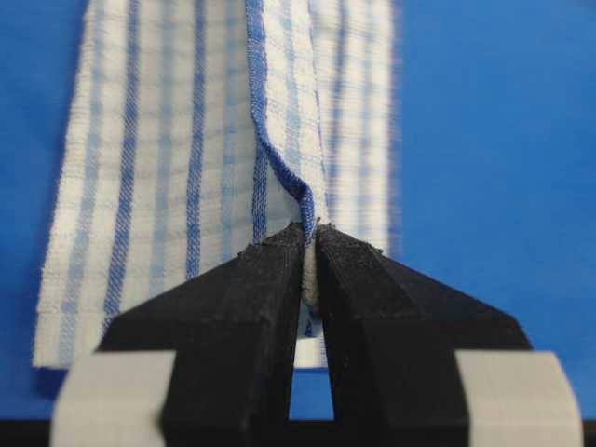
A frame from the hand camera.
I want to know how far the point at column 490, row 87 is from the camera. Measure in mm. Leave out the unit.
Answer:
294
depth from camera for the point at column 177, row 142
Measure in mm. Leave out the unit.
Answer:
240
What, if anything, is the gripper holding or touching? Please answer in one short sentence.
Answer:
The gripper is holding a striped blue and white cloth.
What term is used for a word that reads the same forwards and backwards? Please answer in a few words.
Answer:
A palindrome
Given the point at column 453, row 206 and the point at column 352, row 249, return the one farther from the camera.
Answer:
point at column 453, row 206
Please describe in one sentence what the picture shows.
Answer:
A black gripper with pale sections on its fingers pinches part of a white cloth with blue stripes above a blue surface.
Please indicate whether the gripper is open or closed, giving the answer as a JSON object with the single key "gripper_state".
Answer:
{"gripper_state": "closed"}
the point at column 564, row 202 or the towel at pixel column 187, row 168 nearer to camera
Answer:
towel at pixel column 187, row 168
